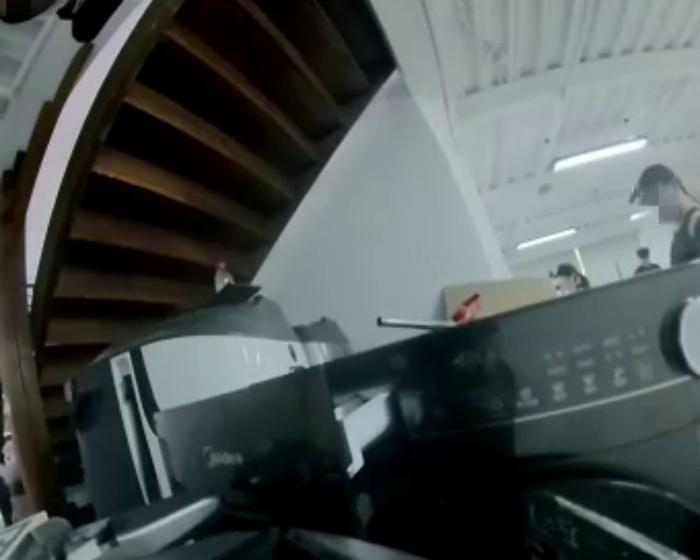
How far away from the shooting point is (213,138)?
134.8cm

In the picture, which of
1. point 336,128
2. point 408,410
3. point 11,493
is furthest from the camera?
point 336,128

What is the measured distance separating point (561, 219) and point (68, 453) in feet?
21.792

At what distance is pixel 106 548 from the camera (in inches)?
3.61

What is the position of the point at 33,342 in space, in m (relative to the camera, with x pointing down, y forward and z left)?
(0.181, 0.971, 1.438)

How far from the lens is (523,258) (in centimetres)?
562.4

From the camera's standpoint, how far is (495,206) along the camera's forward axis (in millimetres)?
4405

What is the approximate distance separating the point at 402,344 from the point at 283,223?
1834 mm

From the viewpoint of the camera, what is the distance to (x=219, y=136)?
1395mm

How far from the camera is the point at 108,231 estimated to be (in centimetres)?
111.7

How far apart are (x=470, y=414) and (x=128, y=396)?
698 millimetres

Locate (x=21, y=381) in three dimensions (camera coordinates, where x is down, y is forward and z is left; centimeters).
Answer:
(33.2, 83.5, 140.4)

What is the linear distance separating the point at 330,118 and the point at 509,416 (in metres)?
1.978

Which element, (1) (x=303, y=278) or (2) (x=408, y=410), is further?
(1) (x=303, y=278)

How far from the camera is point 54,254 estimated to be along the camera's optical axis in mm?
928

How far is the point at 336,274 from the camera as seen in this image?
6.255 feet

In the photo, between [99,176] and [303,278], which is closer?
[99,176]

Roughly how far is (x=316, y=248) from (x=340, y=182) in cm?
43.2

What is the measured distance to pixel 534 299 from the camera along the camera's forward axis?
4.868 feet

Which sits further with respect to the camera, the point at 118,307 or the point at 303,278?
the point at 303,278

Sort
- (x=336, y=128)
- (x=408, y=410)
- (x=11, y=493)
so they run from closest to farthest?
(x=408, y=410) → (x=11, y=493) → (x=336, y=128)

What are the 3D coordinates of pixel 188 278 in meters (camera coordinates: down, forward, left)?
(-0.046, 1.741, 0.961)

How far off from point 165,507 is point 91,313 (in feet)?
5.341
